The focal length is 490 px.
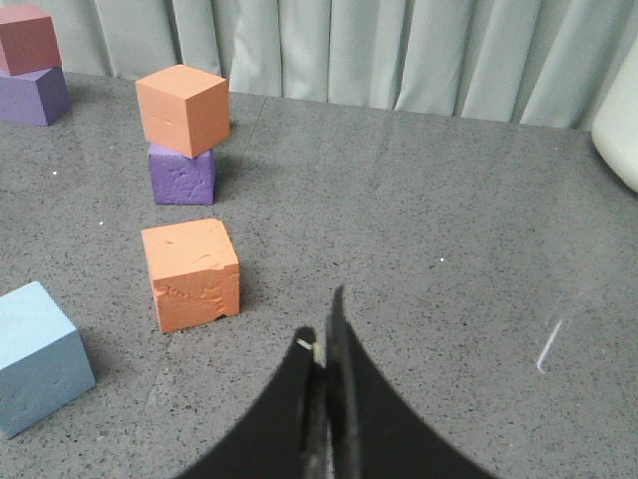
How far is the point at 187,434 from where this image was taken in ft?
1.07

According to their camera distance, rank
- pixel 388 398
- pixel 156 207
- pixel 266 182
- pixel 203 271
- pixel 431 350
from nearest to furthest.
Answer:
pixel 388 398 < pixel 203 271 < pixel 431 350 < pixel 156 207 < pixel 266 182

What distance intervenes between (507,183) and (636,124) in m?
0.16

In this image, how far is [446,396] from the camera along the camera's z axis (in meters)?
0.36

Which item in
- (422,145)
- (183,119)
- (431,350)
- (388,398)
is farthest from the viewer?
(422,145)

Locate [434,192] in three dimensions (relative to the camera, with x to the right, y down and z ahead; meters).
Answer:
(0.139, -0.042, 0.579)

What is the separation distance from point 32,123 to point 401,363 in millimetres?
534

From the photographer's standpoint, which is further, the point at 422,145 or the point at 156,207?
the point at 422,145

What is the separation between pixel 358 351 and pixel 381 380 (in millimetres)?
11

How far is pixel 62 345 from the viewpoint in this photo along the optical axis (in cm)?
31.1

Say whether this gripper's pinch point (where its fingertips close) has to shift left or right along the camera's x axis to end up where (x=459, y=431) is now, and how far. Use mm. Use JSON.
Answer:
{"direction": "right", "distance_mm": 97}

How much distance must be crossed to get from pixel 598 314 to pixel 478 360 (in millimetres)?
137

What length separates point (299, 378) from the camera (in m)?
0.09

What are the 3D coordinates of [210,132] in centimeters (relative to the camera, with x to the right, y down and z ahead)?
(-10.3, -9.4, 48.3)

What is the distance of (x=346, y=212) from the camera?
1.752ft

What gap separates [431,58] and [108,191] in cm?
46.1

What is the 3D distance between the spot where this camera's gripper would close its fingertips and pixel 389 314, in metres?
0.31

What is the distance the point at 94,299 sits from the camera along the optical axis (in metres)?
0.41

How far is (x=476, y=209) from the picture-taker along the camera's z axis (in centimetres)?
55.9

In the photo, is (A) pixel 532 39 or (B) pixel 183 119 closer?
(B) pixel 183 119

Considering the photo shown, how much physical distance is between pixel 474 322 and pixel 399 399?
0.37 metres

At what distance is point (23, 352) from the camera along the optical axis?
29.6 centimetres

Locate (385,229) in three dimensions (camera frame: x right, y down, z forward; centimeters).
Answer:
(7.3, 0.1, 51.7)

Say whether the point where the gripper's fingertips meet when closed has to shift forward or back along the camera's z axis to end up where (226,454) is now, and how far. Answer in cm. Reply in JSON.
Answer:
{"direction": "back", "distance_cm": 4.9}

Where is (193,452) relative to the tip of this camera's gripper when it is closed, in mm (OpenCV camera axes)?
(-81, 112, 201)

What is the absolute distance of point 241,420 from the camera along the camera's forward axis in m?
0.08
